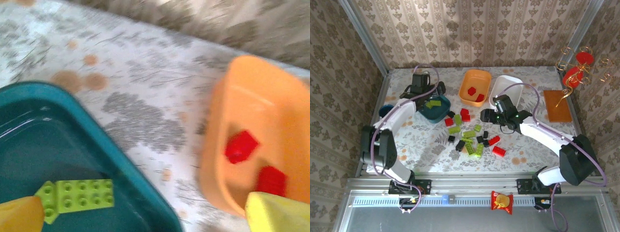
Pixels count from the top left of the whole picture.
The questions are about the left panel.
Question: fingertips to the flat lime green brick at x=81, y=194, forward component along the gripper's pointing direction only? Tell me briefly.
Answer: That'd be 9.9cm.

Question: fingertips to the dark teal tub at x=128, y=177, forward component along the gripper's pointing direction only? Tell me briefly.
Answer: That'd be 11.3cm.

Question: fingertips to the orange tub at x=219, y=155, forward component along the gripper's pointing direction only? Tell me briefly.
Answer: That'd be 13.5cm.

